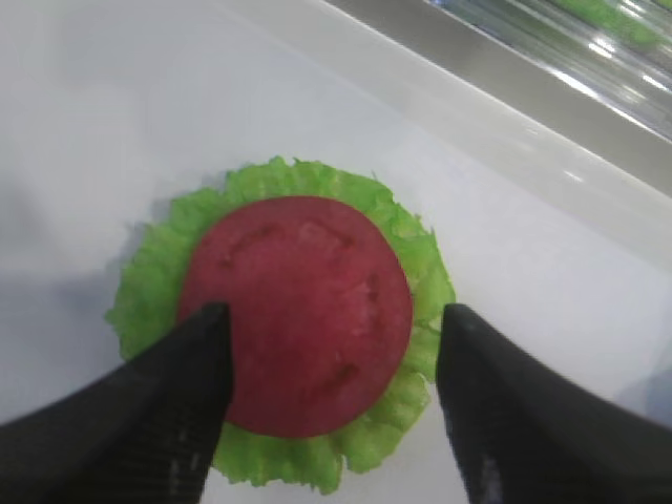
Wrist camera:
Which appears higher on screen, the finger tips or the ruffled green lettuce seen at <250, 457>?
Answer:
the finger tips
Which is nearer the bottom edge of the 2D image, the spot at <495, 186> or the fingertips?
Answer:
the fingertips
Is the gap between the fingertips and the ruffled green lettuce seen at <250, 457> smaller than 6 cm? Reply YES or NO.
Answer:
NO
